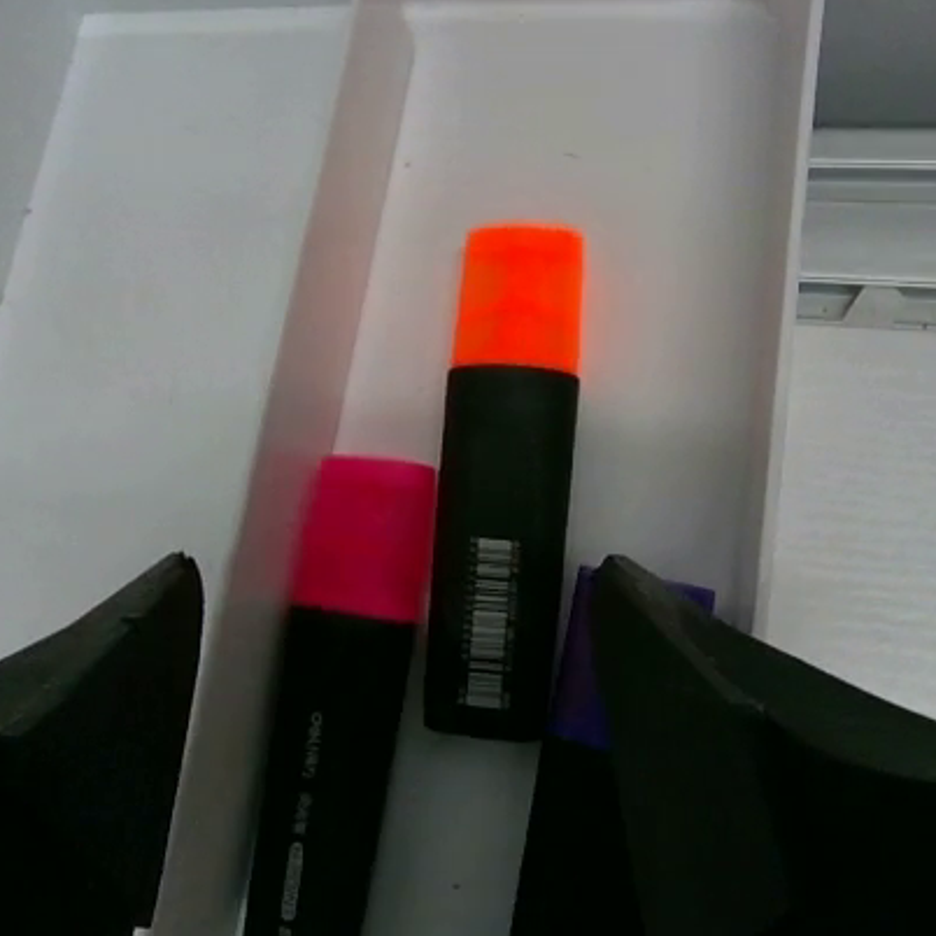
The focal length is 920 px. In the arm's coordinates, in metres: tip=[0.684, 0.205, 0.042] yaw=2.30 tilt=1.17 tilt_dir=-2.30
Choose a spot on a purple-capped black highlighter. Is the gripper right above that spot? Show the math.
Purple-capped black highlighter: at (573, 927)
Where the gripper would land: (441, 602)
Gap right in the picture ≈ 0.022 m
Gap up in the picture ≈ -0.058 m
Picture right, in the arm's axes = (cos(yaw), sin(yaw)) = (cos(2.30), sin(2.30)) = (-0.666, 0.746)
Picture up, in the arm's axes = (-sin(yaw), cos(yaw)) = (-0.746, -0.666)
Move = gap right × picture right + gap up × picture up = 0.022 × (-0.666, 0.746) + (-0.058) × (-0.746, -0.666) = (0.029, 0.055) m
New position = tip + move = (0.684, 0.205) + (0.029, 0.055) = (0.713, 0.260) m
Distance to move = √(0.029² + 0.055²) = 0.062 m
Lined up (within 0.02 m)? 0.062 ≥ 0.02, so no
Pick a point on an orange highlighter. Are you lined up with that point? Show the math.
Orange highlighter: at (513, 380)
Where the gripper would land: (441, 602)
Gap right in the picture ≈ 0.017 m
Gap up in the picture ≈ 0.042 m
Picture right, in the arm's axes = (cos(yaw), sin(yaw)) = (cos(2.30), sin(2.30)) = (-0.666, 0.746)
Picture up, in the arm's axes = (-sin(yaw), cos(yaw)) = (-0.746, -0.666)
Move = gap right × picture right + gap up × picture up = 0.017 × (-0.666, 0.746) + 0.042 × (-0.746, -0.666) = (-0.043, -0.015) m
New position = tip + move = (0.684, 0.205) + (-0.043, -0.015) = (0.641, 0.190) m
Distance to move = √((-0.043)² + (-0.015)²) = 0.046 m
Lined up (within 0.02 m)? 0.046 ≥ 0.02, so no
